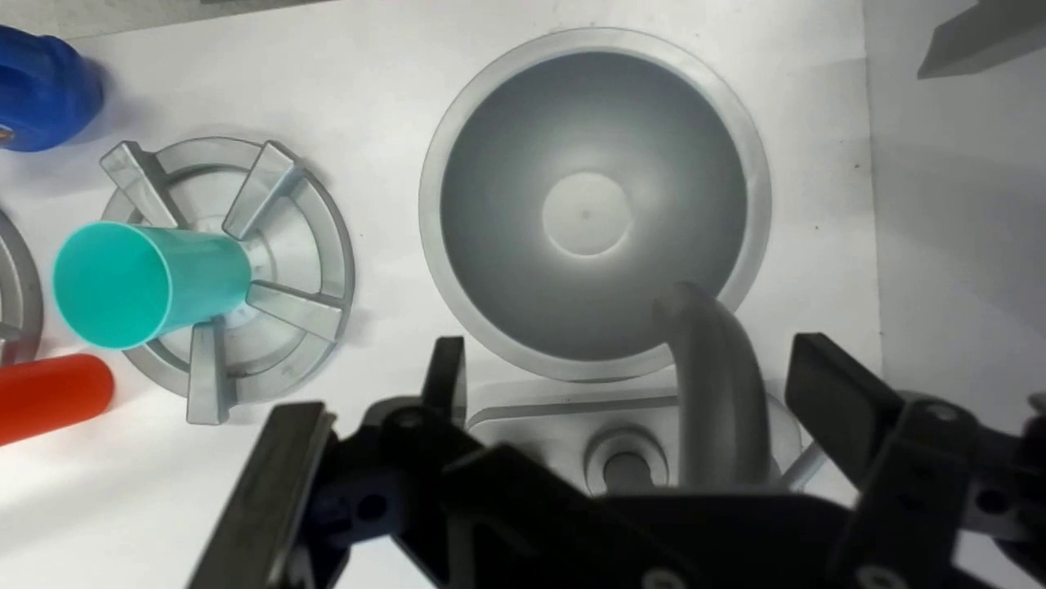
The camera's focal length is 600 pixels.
[INFO] depth reading for the grey burner: 0.285 meters
[INFO] estimated 3D distance, the grey tap faucet at (719, 384) to the round grey sink basin at (592, 327): 0.163 meters
[INFO] breadth of the teal cup: 0.045 meters
